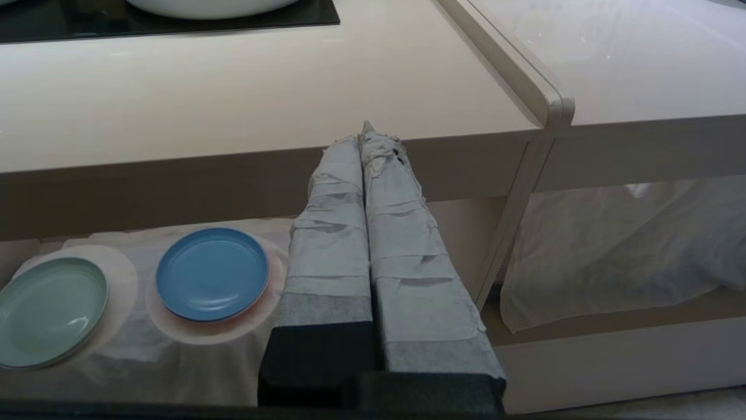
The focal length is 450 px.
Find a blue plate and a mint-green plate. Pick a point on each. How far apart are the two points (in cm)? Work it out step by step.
Blue plate: at (212, 275), depth: about 77.7 cm
Mint-green plate: at (45, 311), depth: about 72.6 cm
Offset across the image: about 26.7 cm
Depth offset = 77.7 - 72.6 = 5.1 cm
Straight-line distance = sqrt(offset across the image^2 + depth offset^2) = sqrt(26.7^2 + 5.1^2) = 27.2 cm
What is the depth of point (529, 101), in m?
0.45
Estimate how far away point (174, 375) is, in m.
0.69
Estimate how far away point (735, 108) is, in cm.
46.1
